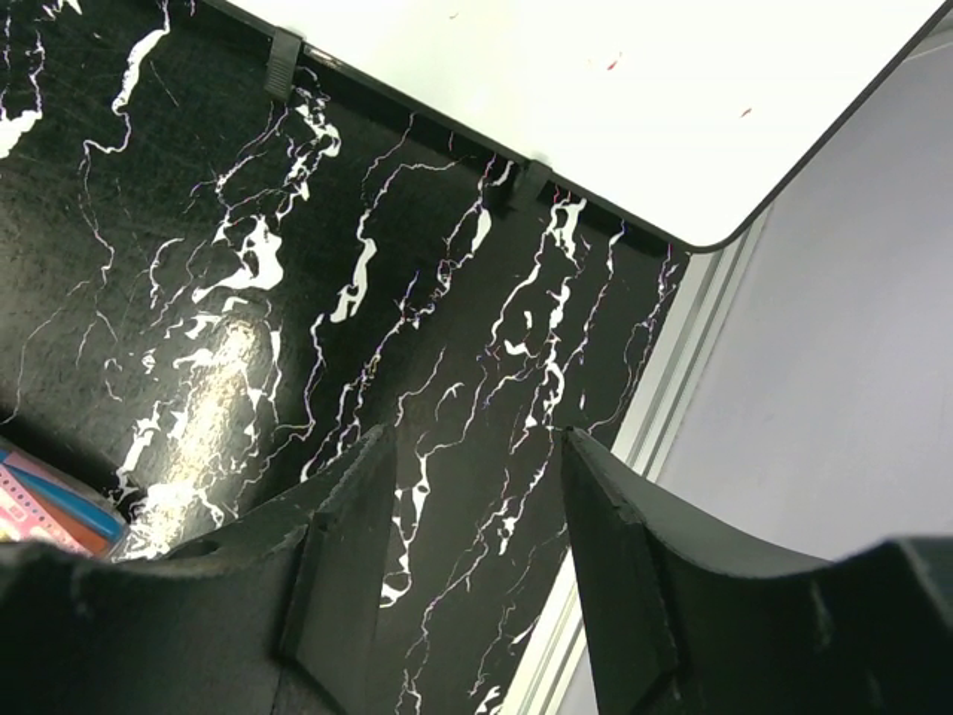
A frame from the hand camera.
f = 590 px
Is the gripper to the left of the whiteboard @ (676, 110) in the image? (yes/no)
Yes.
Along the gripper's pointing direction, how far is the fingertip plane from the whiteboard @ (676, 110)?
Approx. 22.9 centimeters.
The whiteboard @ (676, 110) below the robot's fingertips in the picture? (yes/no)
No.
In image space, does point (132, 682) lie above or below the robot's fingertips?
Below.
